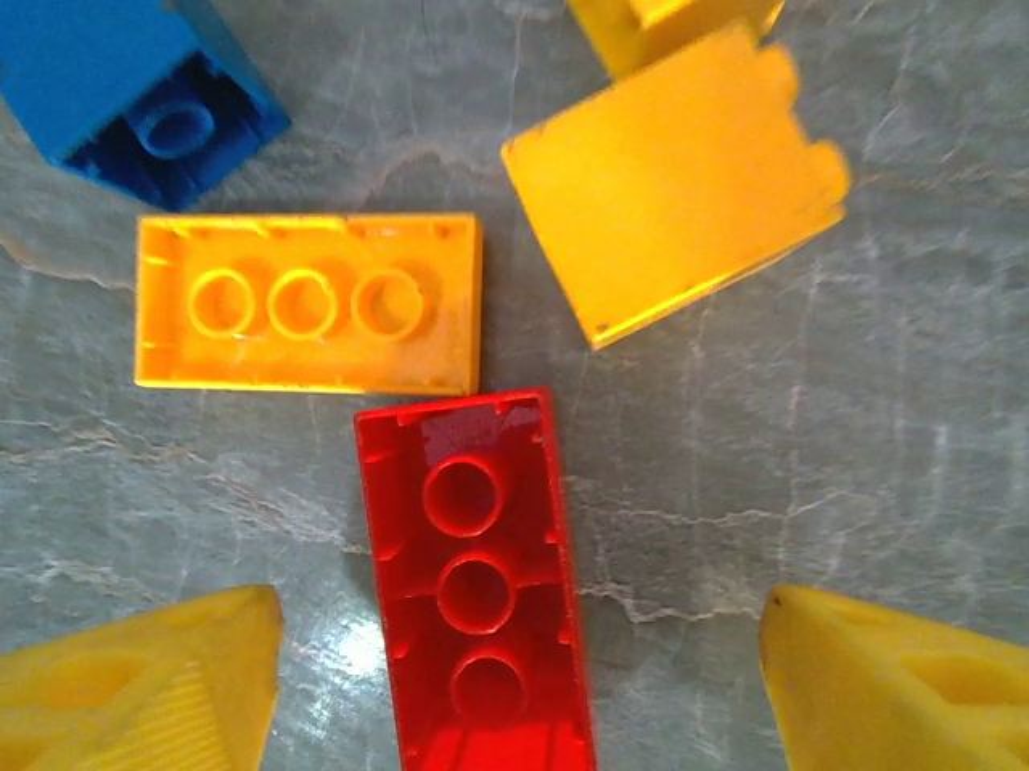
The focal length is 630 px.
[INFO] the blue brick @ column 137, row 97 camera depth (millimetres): 98
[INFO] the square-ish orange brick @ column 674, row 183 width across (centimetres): 3.9
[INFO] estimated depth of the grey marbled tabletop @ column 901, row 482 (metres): 0.114
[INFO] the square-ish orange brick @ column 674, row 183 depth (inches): 3.5
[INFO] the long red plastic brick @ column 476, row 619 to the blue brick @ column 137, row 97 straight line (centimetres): 9.9
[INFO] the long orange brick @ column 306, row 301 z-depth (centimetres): 11.7
